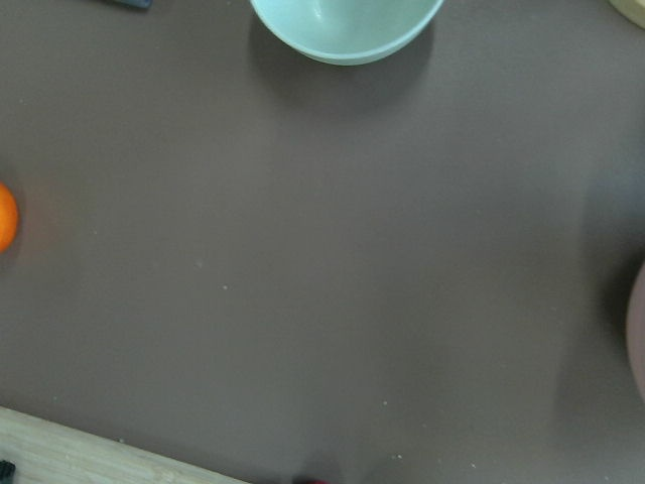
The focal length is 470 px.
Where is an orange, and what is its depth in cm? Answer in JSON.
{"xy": [7, 202], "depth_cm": 36.4}
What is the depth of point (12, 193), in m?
0.379
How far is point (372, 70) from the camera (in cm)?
33.5
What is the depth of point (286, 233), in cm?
34.6
